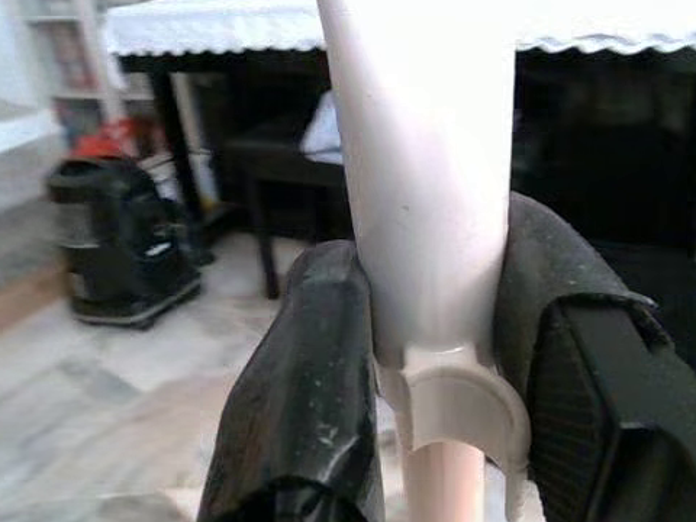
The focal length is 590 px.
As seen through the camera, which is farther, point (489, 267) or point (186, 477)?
point (186, 477)

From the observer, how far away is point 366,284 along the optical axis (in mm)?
80

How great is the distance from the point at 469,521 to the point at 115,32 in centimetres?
159.4

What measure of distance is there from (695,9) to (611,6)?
0.123m

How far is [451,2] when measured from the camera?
0.212 feet

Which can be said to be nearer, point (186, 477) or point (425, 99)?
point (425, 99)

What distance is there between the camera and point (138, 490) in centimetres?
105.8

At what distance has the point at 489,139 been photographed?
7.3 cm

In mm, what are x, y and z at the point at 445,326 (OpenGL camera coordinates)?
(14, -9, -81)

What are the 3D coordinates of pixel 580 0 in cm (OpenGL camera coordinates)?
(38.8, 43.3, -96.9)

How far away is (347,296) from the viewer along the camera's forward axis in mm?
72

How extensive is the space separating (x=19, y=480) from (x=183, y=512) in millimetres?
343

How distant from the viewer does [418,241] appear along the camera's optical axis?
7.6cm

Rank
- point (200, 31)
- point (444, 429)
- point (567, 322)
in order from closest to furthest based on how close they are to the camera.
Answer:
point (567, 322) → point (444, 429) → point (200, 31)

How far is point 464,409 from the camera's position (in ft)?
0.260

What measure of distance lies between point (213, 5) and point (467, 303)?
138.7cm

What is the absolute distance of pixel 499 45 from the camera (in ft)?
0.231

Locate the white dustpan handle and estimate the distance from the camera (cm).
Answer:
[421,125], 7.0 cm
